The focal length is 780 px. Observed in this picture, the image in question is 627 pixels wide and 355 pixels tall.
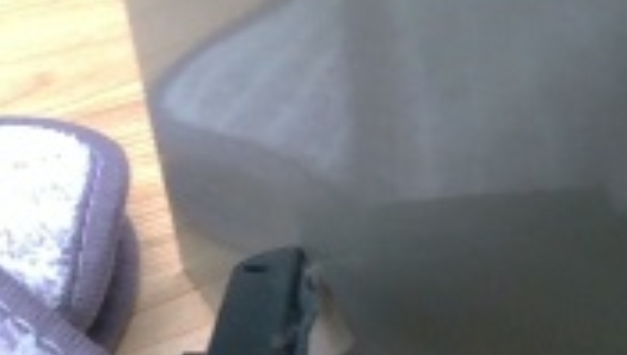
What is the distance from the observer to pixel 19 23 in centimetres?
26.9

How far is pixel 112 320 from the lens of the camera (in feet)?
0.56

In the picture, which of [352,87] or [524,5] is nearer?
[524,5]

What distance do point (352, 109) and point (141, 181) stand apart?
0.13 m

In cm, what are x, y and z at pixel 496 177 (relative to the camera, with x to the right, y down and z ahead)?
(1.5, 0.0, 6.6)

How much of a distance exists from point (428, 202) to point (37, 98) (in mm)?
187

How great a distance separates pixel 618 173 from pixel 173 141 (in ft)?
0.34

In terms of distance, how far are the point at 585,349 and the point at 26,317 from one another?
99 millimetres

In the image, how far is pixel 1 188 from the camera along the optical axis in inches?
6.07

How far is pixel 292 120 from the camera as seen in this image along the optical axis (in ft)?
0.30

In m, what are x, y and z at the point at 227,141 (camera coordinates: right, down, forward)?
(-0.013, -0.005, 0.116)

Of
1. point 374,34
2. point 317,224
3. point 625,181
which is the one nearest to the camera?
point 625,181

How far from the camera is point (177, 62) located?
0.12 meters

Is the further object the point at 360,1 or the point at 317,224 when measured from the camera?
the point at 317,224

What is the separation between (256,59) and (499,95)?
0.130 ft

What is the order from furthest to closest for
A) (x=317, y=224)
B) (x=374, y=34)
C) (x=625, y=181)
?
(x=317, y=224) > (x=374, y=34) > (x=625, y=181)

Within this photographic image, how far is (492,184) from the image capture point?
6.6 centimetres

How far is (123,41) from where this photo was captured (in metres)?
0.26

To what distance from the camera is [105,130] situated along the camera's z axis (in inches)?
8.77

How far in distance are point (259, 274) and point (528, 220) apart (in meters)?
0.04

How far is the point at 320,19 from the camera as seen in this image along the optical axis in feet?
0.27

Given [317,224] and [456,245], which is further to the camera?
[317,224]

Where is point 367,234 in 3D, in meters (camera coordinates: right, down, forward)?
(0.006, 0.006, 0.086)
